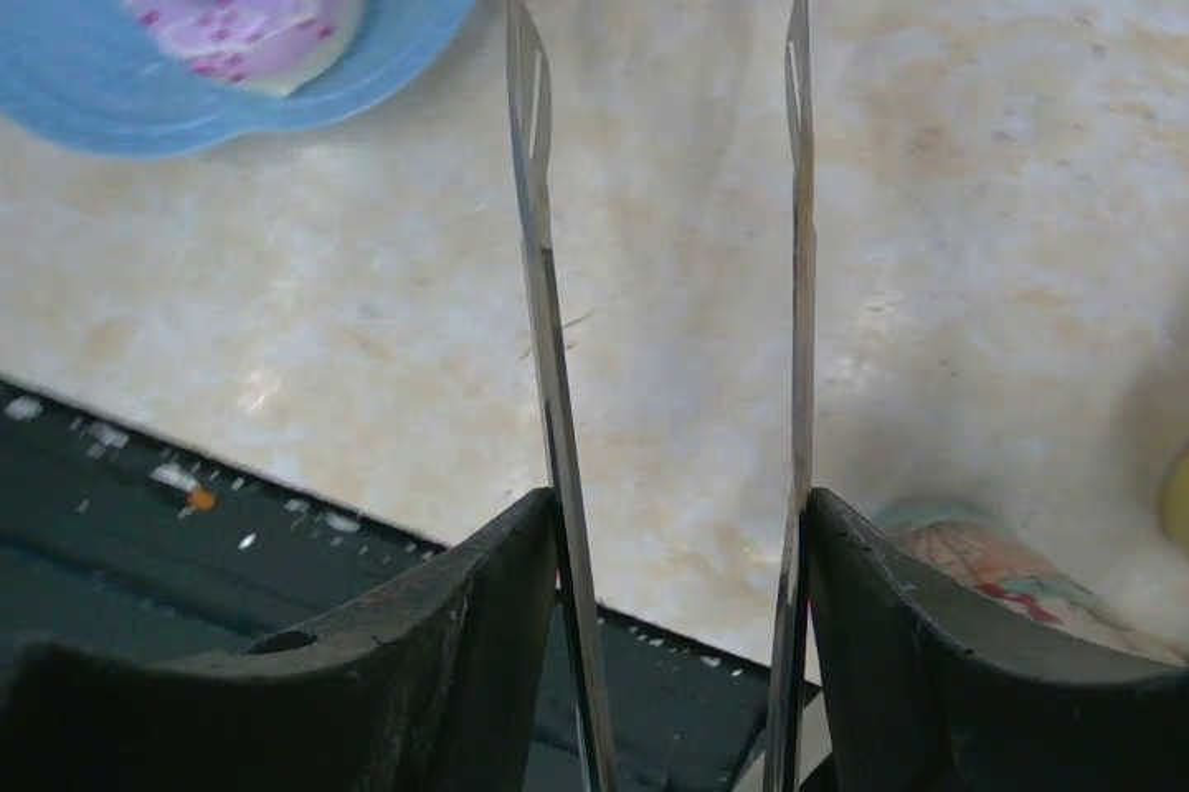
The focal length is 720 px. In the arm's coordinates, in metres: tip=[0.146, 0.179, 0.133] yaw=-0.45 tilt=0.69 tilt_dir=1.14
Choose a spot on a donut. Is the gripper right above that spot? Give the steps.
Donut: at (260, 45)
Where the gripper would land: (693, 399)
Gap right in the picture ≈ -0.126 m
Gap up in the picture ≈ 0.111 m
Picture right, in the arm's axes = (cos(yaw), sin(yaw)) = (cos(-0.45), sin(-0.45)) = (0.900, -0.435)
Picture up, in the arm's axes = (-sin(yaw), cos(yaw)) = (0.435, 0.900)
Move = gap right × picture right + gap up × picture up = -0.126 × (0.900, -0.435) + 0.111 × (0.435, 0.900) = (-0.065, 0.155) m
New position = tip + move = (0.146, 0.179) + (-0.065, 0.155) = (0.081, 0.334) m
Length of the move = √((-0.065)² + 0.155²) = 0.168 m
Lined up (within 0.02 m)? 0.168 ≥ 0.02, so no
